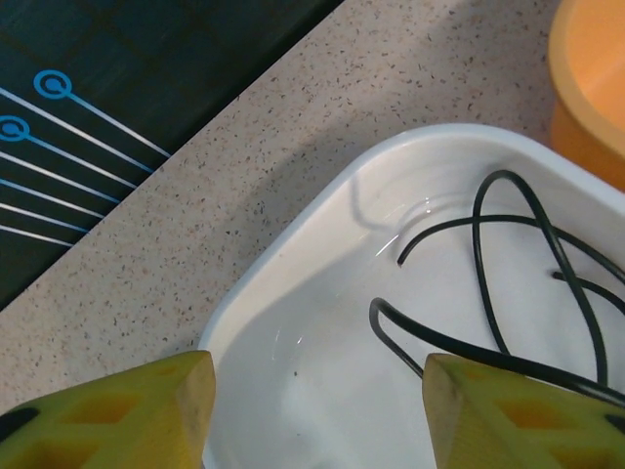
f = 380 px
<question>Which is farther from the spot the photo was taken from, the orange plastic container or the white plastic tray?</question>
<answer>the white plastic tray</answer>
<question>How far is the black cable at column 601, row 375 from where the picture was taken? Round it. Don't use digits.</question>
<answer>fifteen centimetres</answer>
